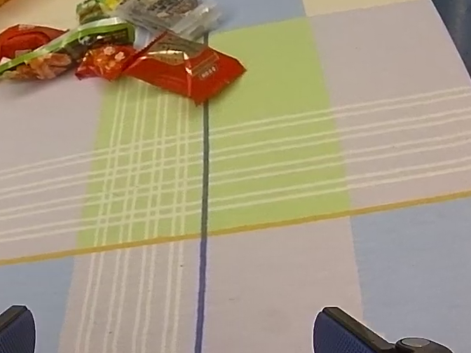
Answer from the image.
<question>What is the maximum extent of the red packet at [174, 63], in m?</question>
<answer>0.059 m</answer>
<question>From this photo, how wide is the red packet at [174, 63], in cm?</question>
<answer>3.6 cm</answer>
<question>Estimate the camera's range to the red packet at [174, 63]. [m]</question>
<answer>0.329 m</answer>
